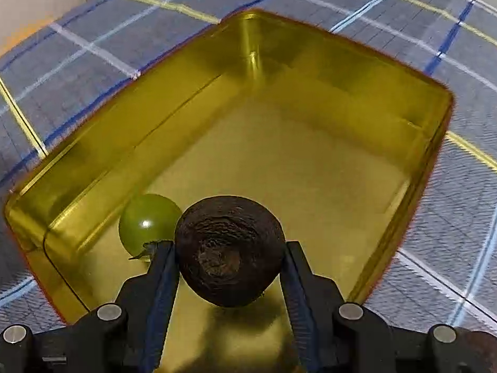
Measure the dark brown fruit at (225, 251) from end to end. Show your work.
Real size ≈ 3.7 cm
Edge pixels: (175, 251), (283, 251)
Size in the image = 283 - 175 = 108 px
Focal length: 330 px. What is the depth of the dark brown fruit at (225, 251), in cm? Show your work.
Depth = focal length * real size / size in the image = 330 * 3.7 / 108 = 11.3 cm
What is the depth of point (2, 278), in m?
0.18
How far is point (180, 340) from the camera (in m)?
0.15
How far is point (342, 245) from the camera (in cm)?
17.3
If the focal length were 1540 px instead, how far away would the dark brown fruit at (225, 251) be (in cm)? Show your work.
Depth = focal length * real size / size in the image = 1540 * 3.7 / 108 = 52.8 cm
